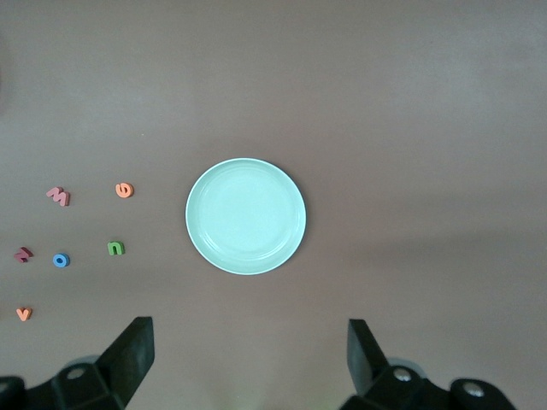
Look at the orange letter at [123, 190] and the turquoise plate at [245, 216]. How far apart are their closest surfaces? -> ~100 millimeters
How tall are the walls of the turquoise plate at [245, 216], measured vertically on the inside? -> ~17 millimeters
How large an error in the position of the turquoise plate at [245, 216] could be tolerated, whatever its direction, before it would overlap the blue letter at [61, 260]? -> ~236 millimeters
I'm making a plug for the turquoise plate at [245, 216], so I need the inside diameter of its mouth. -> ~187 millimeters
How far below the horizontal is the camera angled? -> ~78°
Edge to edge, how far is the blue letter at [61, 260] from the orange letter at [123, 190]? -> ~153 millimeters
